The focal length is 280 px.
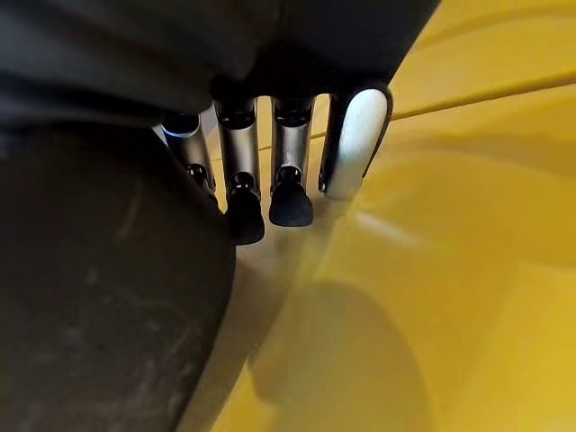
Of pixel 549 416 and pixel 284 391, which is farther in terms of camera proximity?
pixel 284 391

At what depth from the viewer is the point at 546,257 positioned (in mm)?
81

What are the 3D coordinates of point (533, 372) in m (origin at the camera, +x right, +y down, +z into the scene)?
(0.066, 0.036, 0.071)

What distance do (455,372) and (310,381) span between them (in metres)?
0.060

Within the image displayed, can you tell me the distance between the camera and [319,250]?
0.167 meters

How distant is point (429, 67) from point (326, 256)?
0.118 m

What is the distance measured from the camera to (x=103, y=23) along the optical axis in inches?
1.60

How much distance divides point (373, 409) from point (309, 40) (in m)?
0.125

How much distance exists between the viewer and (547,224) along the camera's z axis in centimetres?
8.5

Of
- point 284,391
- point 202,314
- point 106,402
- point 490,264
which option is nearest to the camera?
point 106,402

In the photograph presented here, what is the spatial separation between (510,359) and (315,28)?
96 mm

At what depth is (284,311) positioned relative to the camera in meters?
0.156

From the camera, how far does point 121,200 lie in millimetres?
52

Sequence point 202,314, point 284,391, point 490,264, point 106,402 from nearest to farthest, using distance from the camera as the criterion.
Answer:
1. point 106,402
2. point 202,314
3. point 490,264
4. point 284,391

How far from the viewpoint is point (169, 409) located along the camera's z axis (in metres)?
0.063

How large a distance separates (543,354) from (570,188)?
5.2 cm

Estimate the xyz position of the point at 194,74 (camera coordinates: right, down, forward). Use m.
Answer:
(-0.016, -0.032, 0.059)

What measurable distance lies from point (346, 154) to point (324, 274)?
66mm

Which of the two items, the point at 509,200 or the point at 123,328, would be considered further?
the point at 509,200

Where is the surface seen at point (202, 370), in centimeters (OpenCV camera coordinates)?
(-2.1, 4.2, 8.4)

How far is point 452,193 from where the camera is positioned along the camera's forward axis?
0.447ft

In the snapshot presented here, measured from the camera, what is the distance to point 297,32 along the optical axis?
0.062 metres

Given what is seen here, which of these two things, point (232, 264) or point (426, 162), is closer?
point (232, 264)
